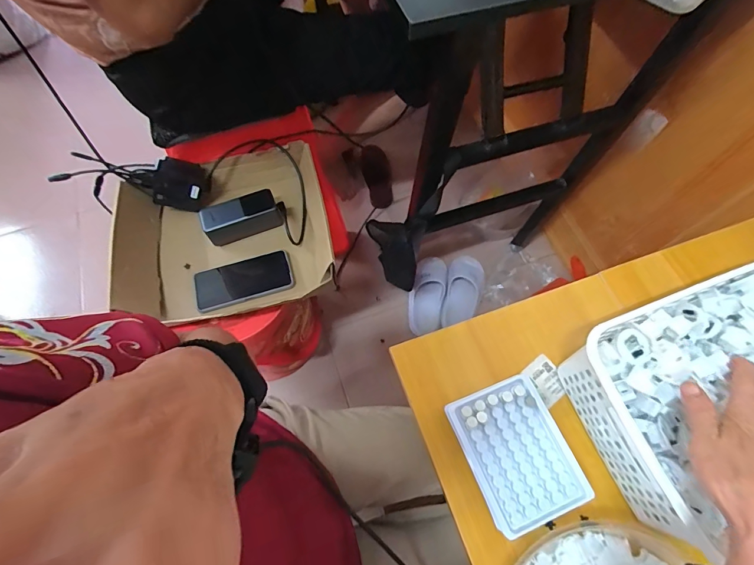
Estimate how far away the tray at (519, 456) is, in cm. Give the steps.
Edges: (485, 388), (552, 521)
Physical size ≈ 15.9 cm
Apparent size = √((552 - 485)² + (521 - 388)²) = 149 px
Focal length ≈ 380 px
Depth = focal length · physical size / apparent size = 380 · 15.9 / 149 = 40.6 cm
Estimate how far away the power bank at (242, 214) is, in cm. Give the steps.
Edges: (205, 234), (282, 208)
Physical size ≈ 14.7 cm
Apparent size = √((282 - 205)² + (234 - 208)²) = 81 px
Depth = focal length · physical size / apparent size = 380 · 14.7 / 81 = 69.0 cm
